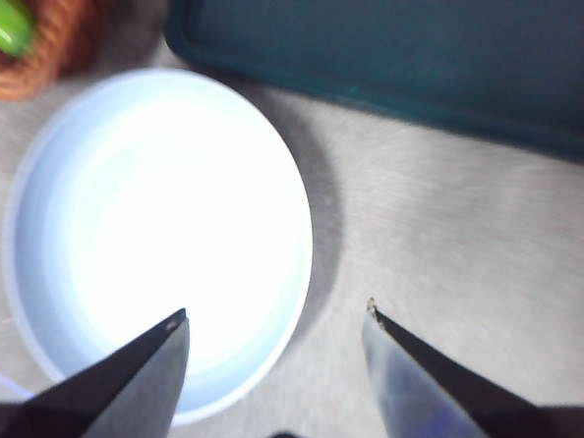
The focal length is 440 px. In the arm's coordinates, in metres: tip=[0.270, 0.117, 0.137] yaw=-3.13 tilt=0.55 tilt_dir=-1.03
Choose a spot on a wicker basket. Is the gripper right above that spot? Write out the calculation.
Wicker basket: pixel (69, 25)
Spot straight below the gripper: (344, 310)
Gap right in the picture ≈ -0.146 m
Gap up in the picture ≈ 0.156 m
Picture right, in the arm's axes = (cos(yaw), sin(yaw)) = (cos(-3.13), sin(-3.13)) = (-1.000, -0.012)
Picture up, in the arm's axes = (-sin(yaw), cos(yaw)) = (0.012, -1.000)
Move = gap right × picture right + gap up × picture up = -0.146 × (-1.000, -0.012) + 0.156 × (0.012, -1.000) = (0.148, -0.154) m
Goal = tip + move = (0.270, 0.117) + (0.148, -0.154) = (0.418, -0.037) m
Distance to move = √(0.148² + (-0.154)²) = 0.214 m
Lined up (within 0.02 m)? 0.214 ≥ 0.02, so no
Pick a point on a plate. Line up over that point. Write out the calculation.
Plate: pixel (158, 201)
Spot straight below the gripper: (344, 310)
Gap right in the picture ≈ -0.118 m
Gap up in the picture ≈ 0.064 m
Picture right, in the arm's axes = (cos(yaw), sin(yaw)) = (cos(-3.13), sin(-3.13)) = (-1.000, -0.012)
Picture up, in the arm's axes = (-sin(yaw), cos(yaw)) = (0.012, -1.000)
Move = gap right × picture right + gap up × picture up = -0.118 × (-1.000, -0.012) + 0.064 × (0.012, -1.000) = (0.119, -0.063) m
Goal = tip + move = (0.270, 0.117) + (0.119, -0.063) = (0.389, 0.054) m
Distance to move = √(0.119² + (-0.063)²) = 0.135 m
Lined up before the move (within 0.02 m)? 0.135 ≥ 0.02, so no
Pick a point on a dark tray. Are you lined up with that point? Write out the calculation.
Dark tray: pixel (484, 68)
Spot straight below the gripper: (344, 310)
Gap right in the picture ≈ 0.071 m
Gap up in the picture ≈ 0.125 m
Picture right, in the arm's axes = (cos(yaw), sin(yaw)) = (cos(-3.13), sin(-3.13)) = (-1.000, -0.012)
Picture up, in the arm's axes = (-sin(yaw), cos(yaw)) = (0.012, -1.000)
Move = gap right × picture right + gap up × picture up = 0.071 × (-1.000, -0.012) + 0.125 × (0.012, -1.000) = (-0.069, -0.126) m
Goal = tip + move = (0.270, 0.117) + (-0.069, -0.126) = (0.201, -0.009) m
Distance to move = √((-0.069)² + (-0.126)²) = 0.144 m
Lined up (within 0.02 m)? 0.144 ≥ 0.02, so no
